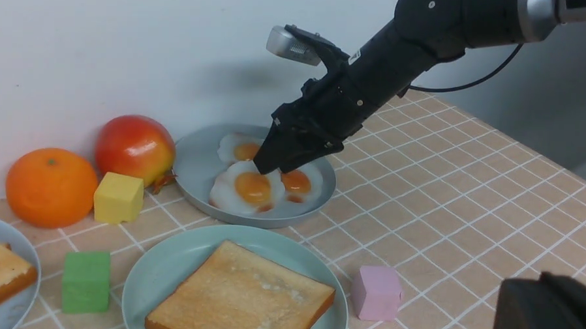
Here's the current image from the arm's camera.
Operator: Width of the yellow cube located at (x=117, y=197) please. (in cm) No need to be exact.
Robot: 5 cm
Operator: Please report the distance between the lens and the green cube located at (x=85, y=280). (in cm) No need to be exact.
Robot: 47 cm
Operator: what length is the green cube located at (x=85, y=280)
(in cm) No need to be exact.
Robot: 5 cm
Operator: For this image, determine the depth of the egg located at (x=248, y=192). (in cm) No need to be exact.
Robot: 63 cm
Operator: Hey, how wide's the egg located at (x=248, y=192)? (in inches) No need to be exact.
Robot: 3 in
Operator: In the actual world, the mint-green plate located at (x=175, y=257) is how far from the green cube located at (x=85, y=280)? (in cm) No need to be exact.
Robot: 10 cm
